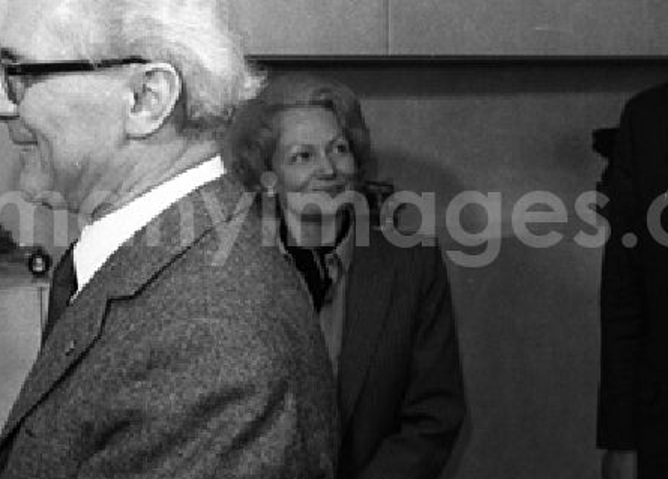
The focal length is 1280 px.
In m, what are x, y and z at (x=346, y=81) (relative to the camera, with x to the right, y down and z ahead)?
(0.03, -0.41, 3.37)

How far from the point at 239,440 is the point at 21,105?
0.44m

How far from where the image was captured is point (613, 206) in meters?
2.75

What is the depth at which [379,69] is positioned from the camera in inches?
135

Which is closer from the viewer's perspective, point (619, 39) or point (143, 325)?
point (143, 325)

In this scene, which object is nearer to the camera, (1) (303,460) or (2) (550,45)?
(1) (303,460)

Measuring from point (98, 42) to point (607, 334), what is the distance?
1715mm

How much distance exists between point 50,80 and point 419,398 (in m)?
1.46

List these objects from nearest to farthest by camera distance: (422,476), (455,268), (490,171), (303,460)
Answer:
(303,460) → (422,476) → (455,268) → (490,171)

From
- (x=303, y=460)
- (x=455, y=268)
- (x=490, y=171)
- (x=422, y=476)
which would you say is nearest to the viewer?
(x=303, y=460)

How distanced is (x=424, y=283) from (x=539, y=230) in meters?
1.30

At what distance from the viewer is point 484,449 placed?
10.3 feet

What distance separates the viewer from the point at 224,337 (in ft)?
3.69

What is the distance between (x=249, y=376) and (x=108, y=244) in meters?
0.26

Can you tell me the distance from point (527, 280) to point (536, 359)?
201 mm

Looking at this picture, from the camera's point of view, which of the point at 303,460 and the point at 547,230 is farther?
the point at 547,230

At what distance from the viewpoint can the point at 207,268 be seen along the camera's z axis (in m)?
1.19

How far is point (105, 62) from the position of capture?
125 centimetres

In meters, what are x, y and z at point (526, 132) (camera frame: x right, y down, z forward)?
(0.56, -0.31, 3.83)

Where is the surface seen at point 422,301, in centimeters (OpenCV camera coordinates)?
(18, 12, 261)

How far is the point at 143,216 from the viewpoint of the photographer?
1269 mm

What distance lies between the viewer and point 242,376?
1.11 metres

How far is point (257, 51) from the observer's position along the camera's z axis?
2.74m
